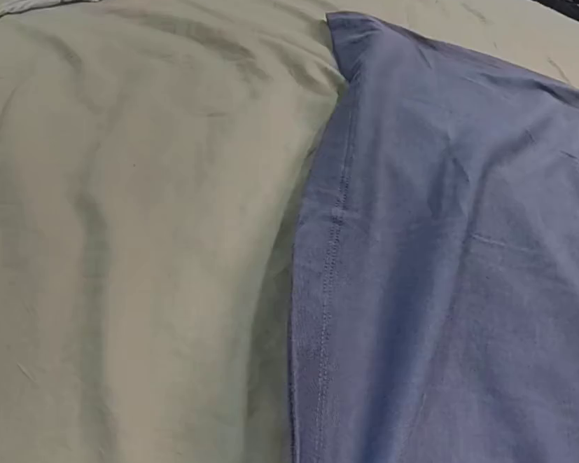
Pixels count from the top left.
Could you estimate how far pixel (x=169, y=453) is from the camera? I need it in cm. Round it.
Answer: 12 centimetres
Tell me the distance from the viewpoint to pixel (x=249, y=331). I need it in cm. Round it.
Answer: 16 centimetres
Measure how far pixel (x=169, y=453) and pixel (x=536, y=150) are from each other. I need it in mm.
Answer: 321 millimetres
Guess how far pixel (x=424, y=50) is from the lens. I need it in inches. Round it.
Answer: 14 inches
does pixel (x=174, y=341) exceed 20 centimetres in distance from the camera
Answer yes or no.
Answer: no
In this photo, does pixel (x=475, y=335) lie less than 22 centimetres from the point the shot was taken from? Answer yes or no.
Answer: yes
